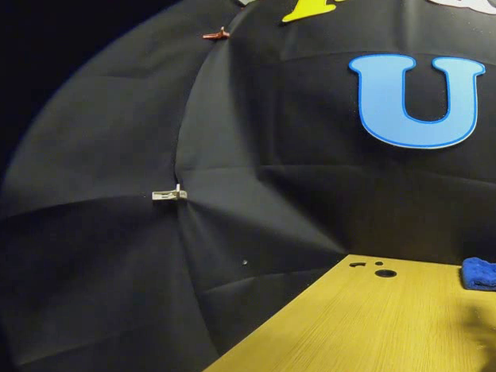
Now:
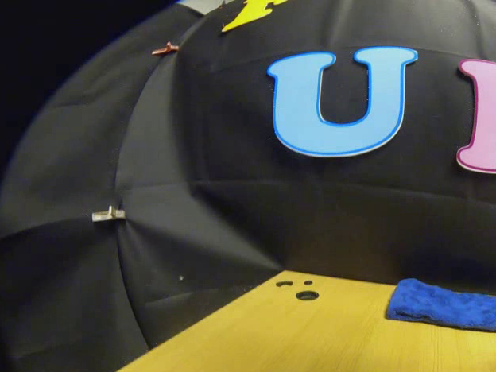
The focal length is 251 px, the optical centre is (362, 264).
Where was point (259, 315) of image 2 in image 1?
[355, 290]
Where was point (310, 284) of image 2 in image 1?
[382, 265]
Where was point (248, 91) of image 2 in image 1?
[328, 83]
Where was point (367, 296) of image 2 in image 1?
[439, 272]
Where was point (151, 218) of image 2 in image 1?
[215, 200]
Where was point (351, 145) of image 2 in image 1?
[435, 139]
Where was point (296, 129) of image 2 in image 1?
[384, 122]
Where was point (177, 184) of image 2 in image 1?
[243, 167]
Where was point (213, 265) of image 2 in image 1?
[280, 249]
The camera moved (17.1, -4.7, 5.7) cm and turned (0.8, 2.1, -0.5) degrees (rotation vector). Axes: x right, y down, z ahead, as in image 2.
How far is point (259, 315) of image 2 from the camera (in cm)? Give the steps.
Match in image 1: (355, 290)
Lens distortion: too large to triangulate
Depth ≈ 46.5 cm
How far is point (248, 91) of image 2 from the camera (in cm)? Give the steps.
Match in image 1: (328, 83)
Lens distortion: too large to triangulate
Depth ≈ 42.6 cm
